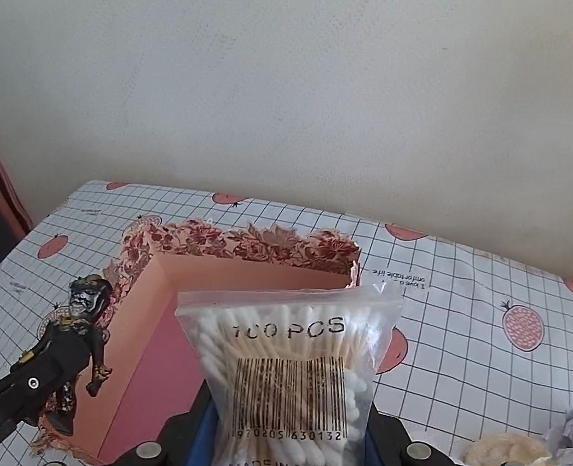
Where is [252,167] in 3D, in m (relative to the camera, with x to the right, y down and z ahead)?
(-0.061, -0.119, 0.598)

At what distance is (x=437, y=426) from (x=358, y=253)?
7.10 inches

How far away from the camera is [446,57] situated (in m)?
0.357

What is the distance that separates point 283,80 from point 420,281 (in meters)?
0.346

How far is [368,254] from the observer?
43.6 cm

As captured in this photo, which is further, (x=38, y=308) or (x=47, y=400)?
(x=38, y=308)

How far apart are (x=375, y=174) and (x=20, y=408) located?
50.8 cm

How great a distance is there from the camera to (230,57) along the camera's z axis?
0.481 m

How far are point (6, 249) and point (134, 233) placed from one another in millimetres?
1406

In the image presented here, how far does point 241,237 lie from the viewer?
31.9cm

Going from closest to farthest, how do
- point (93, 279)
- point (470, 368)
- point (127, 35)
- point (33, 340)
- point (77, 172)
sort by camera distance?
1. point (93, 279)
2. point (470, 368)
3. point (33, 340)
4. point (127, 35)
5. point (77, 172)

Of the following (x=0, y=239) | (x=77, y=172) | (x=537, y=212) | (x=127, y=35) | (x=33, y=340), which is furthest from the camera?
(x=0, y=239)

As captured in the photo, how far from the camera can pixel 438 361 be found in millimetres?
306

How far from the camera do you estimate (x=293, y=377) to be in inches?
3.57

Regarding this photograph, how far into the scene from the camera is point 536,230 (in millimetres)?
422

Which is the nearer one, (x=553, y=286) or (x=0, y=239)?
(x=553, y=286)

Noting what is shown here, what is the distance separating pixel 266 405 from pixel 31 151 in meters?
1.234

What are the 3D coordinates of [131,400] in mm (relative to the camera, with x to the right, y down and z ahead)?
(-164, 168, 292)

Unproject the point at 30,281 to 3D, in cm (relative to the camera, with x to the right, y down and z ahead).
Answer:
(-45.0, 6.2, 46.4)

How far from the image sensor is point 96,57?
0.567m

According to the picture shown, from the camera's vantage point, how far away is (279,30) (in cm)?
42.6

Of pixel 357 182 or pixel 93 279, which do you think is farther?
pixel 357 182

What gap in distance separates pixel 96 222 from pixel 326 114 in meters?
0.453
